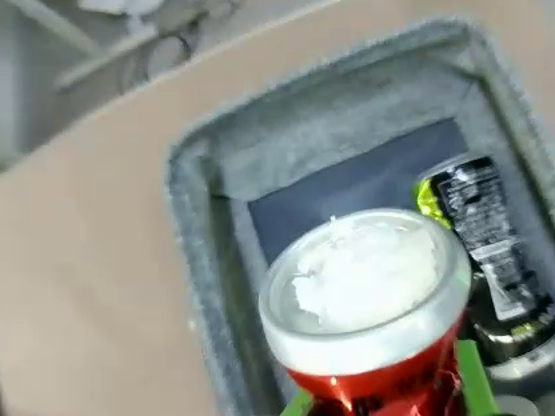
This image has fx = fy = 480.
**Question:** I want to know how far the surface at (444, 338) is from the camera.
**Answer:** 109 millimeters.

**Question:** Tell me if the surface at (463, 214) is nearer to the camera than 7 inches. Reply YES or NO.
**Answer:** NO.

